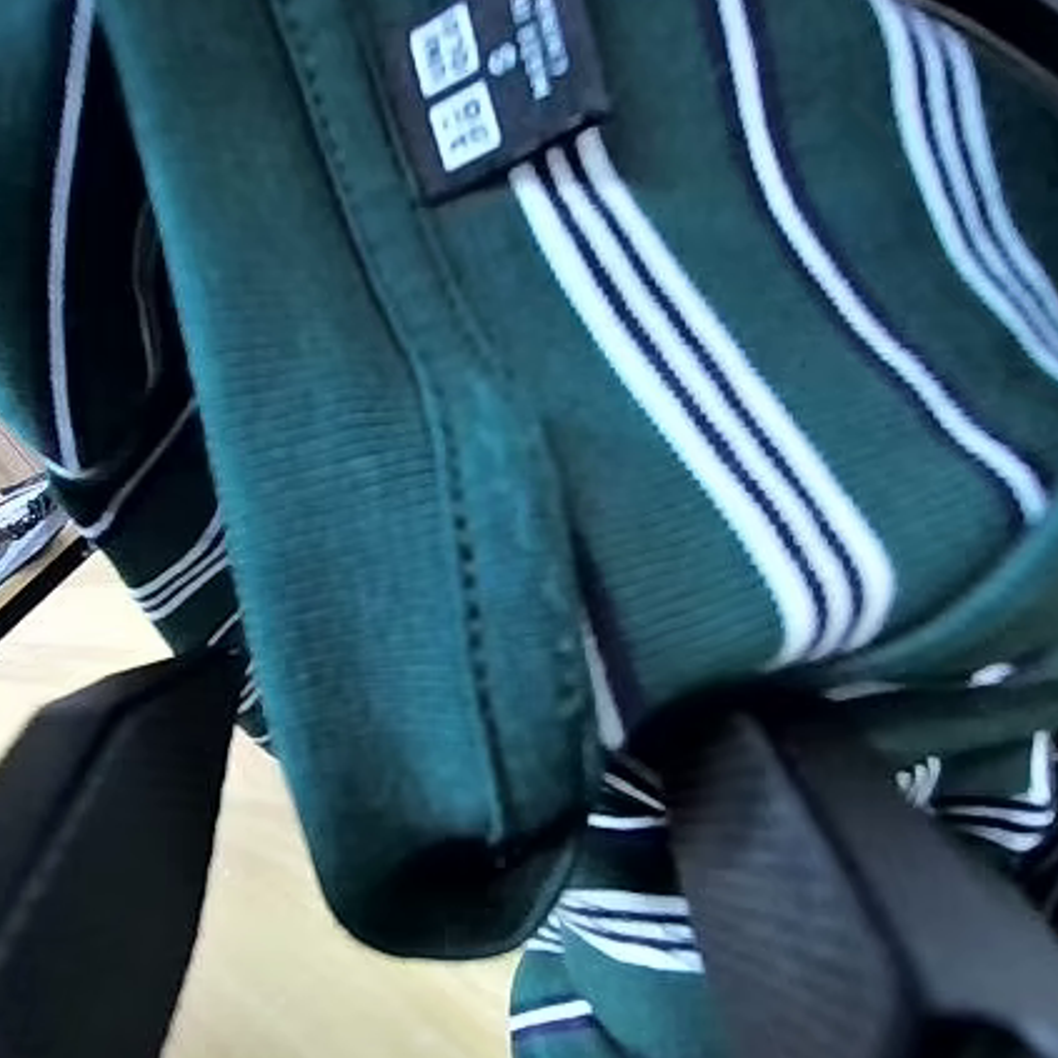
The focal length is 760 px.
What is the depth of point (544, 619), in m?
0.072
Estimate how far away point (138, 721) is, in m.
0.074
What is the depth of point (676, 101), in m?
0.075
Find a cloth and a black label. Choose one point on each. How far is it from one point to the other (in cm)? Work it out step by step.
Cloth: at (826, 378), depth ≈ 7.3 cm
Black label: at (498, 73), depth ≈ 7.5 cm
Offset across the image ≈ 4.4 cm
Depth offset = 7.5 − 7.3 = 0.2 cm
Distance = √(offset across the image² + depth offset²) = √(4.4² + 0.2²) = 4.4 cm
